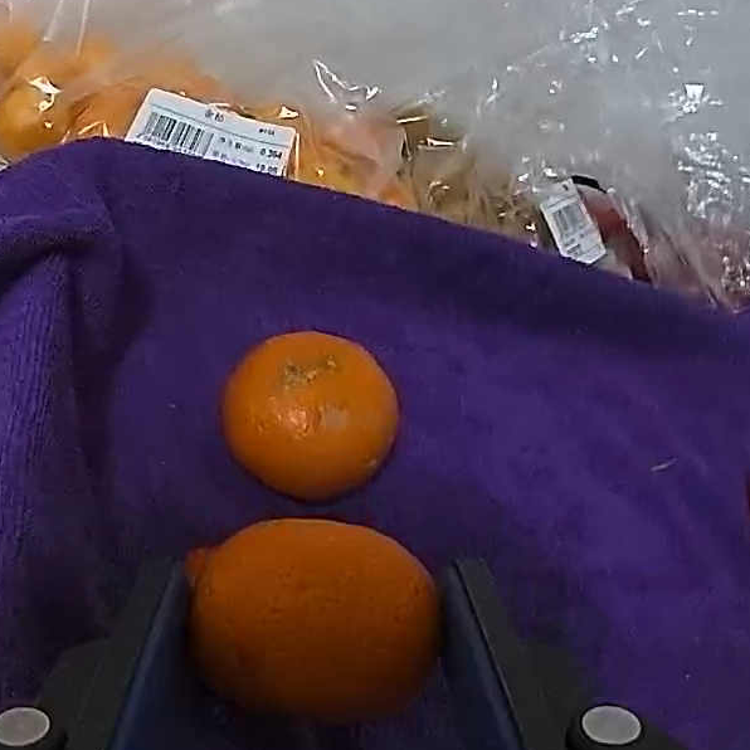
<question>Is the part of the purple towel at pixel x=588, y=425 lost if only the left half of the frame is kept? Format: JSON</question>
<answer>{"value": "yes"}</answer>
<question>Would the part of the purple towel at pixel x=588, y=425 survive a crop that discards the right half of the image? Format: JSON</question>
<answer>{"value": "no"}</answer>
